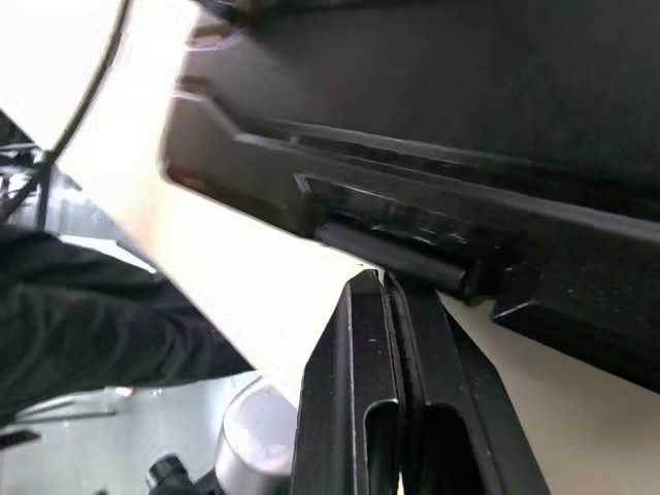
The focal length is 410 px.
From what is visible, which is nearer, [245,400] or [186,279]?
[186,279]

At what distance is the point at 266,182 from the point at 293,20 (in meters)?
0.04

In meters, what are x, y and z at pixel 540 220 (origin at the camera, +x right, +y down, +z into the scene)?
(0.033, -0.004, 0.062)

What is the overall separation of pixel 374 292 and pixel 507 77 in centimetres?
4.4

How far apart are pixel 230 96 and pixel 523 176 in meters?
0.08

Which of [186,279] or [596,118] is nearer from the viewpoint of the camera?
[596,118]

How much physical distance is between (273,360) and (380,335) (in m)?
0.07

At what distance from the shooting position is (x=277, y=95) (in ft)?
0.33

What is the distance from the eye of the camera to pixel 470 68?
0.238 feet

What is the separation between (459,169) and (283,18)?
0.06 meters

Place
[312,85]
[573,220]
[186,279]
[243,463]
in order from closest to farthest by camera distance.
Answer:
[573,220], [312,85], [186,279], [243,463]

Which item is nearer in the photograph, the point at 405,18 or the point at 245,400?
the point at 405,18

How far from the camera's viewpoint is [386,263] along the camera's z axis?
82 millimetres

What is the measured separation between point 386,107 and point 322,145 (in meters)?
0.02

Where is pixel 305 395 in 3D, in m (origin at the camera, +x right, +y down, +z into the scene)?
(-0.003, 0.022, 0.060)

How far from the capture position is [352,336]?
66 mm

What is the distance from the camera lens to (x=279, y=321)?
4.86 inches

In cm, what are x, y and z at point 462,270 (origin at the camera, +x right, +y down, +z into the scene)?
(2.3, 0.4, 7.0)

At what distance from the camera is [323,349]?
0.219 feet

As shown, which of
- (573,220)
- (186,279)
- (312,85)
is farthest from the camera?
(186,279)

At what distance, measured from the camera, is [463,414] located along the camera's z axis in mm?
56

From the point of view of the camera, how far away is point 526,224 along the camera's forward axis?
6.4cm

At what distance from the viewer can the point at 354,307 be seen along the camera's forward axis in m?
0.07
